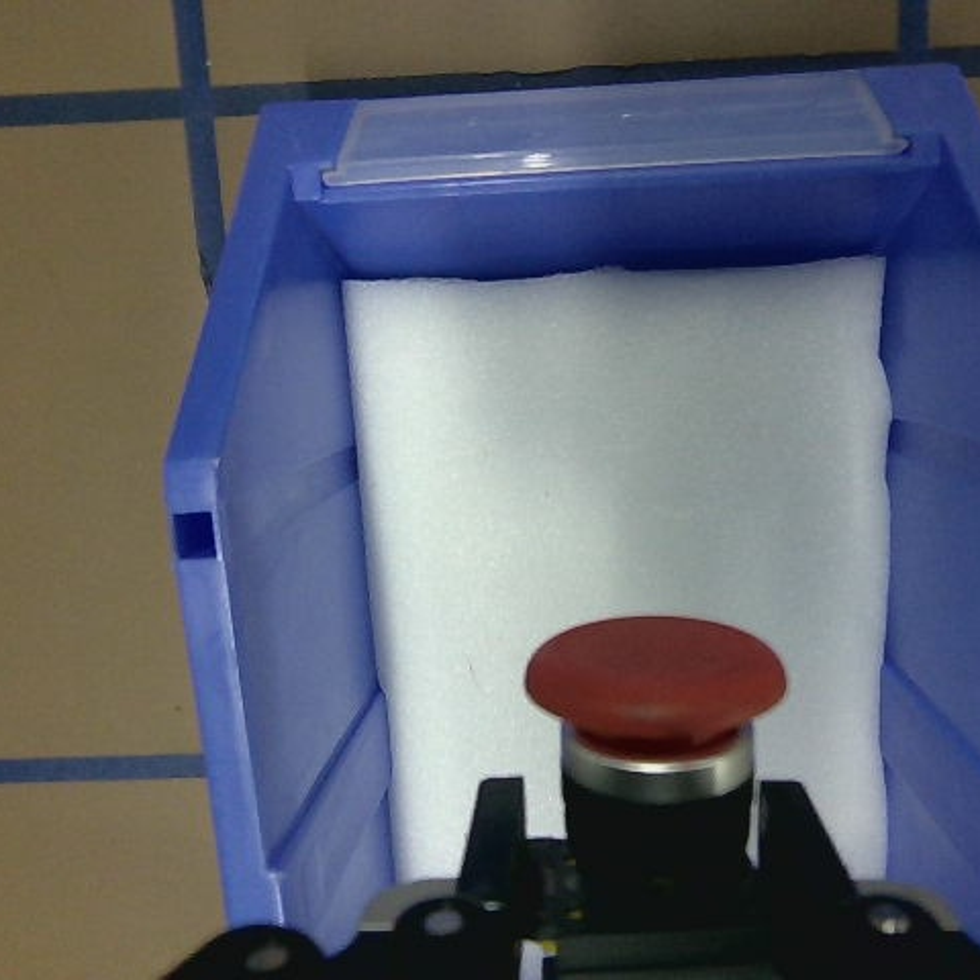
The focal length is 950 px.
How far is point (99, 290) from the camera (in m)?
0.327
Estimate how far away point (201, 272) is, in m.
0.326
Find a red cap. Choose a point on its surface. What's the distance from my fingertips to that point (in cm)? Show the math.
Where the fingertips would meet: at (654, 833), depth: about 16.0 cm
Red cap: at (660, 684), depth: about 13.5 cm
Forward = object depth - fingertip depth = 13.5 - 16.0 = -2.5 cm
Right of the fingertips: about -0.1 cm
Down from the fingertips: about -3.0 cm
Total distance = sqrt(forward^2 + right^2 + down^2) = sqrt((-2.5)^2 + (-0.1)^2 + (-3.0)^2) = 3.9 cm
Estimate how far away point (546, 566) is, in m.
0.311
